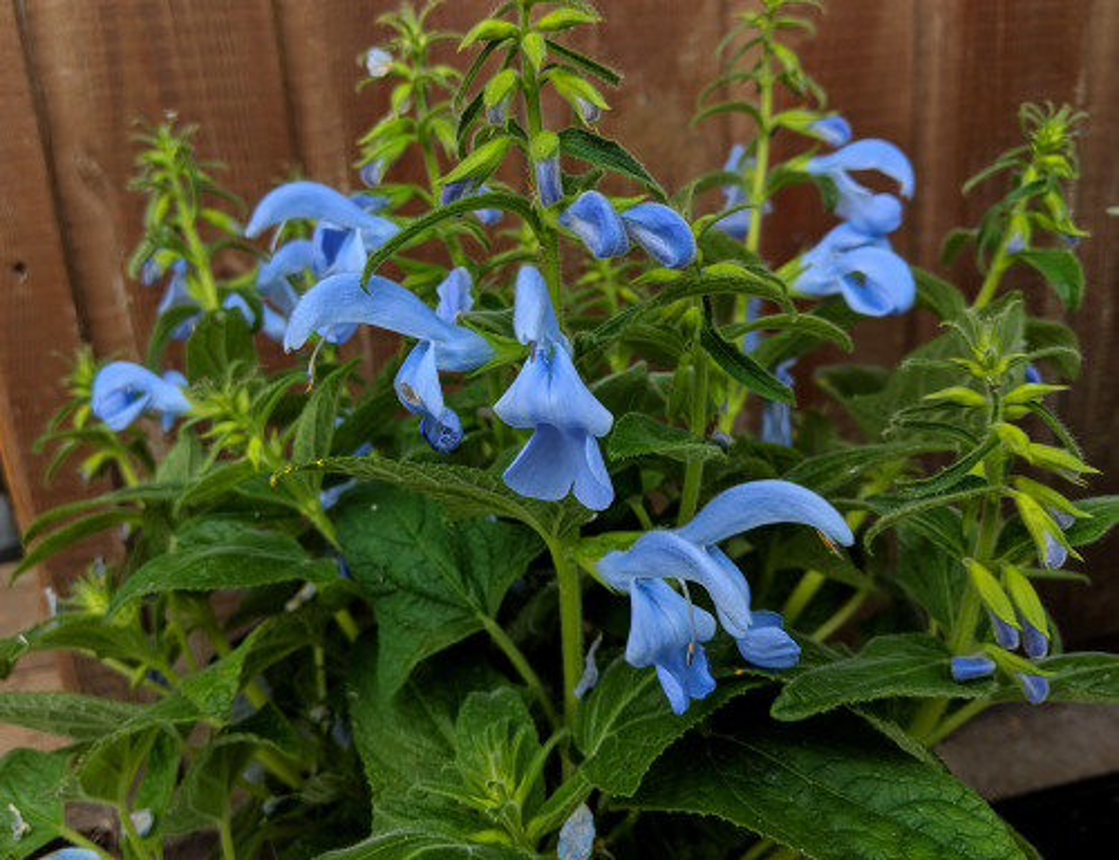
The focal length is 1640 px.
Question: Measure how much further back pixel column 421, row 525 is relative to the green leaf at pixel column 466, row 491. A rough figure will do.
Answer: Approx. 8 cm

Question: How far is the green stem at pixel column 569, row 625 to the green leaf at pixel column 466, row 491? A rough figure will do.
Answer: Approx. 5 cm

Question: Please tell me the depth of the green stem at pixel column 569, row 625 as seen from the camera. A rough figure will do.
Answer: Approx. 35 cm

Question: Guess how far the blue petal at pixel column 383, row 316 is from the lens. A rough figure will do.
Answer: Approx. 32 cm

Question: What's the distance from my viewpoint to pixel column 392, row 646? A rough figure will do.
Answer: Approx. 37 cm

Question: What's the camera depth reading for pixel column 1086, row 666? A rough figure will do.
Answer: Approx. 35 cm

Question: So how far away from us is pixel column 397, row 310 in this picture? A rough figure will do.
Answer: Approx. 32 cm

